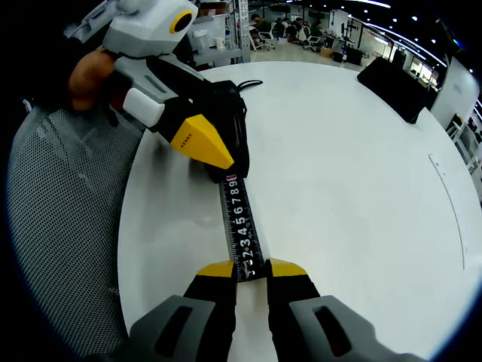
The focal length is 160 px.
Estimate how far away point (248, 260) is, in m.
0.111
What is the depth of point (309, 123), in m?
0.213
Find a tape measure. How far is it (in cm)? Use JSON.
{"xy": [242, 235], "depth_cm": 12.1}
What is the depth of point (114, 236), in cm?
14.9
